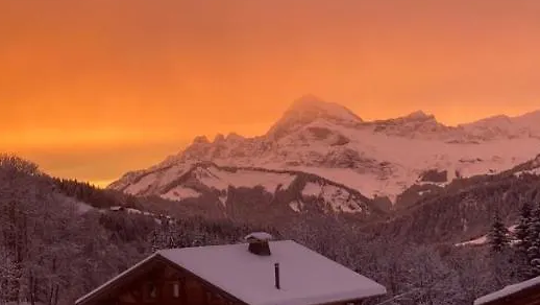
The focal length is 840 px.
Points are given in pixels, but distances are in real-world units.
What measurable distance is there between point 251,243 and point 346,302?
250 inches

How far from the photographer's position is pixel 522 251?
76550mm

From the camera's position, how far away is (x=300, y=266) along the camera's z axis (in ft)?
157

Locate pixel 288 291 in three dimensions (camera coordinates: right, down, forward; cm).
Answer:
(96, 709, 4328)

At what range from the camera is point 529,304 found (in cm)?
3220

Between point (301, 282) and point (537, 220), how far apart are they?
125 feet

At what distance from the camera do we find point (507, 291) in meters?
32.4

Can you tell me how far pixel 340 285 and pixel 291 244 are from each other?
19.0 ft

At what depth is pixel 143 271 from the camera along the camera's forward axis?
45.3 meters

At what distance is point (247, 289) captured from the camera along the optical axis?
138 ft

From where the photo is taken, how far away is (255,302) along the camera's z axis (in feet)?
133

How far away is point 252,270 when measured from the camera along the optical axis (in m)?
45.2

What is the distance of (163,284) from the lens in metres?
45.1

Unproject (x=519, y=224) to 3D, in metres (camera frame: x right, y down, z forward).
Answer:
(22.99, 6.58, 76.97)

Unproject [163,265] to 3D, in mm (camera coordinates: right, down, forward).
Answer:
(-5623, 5970, 44972)
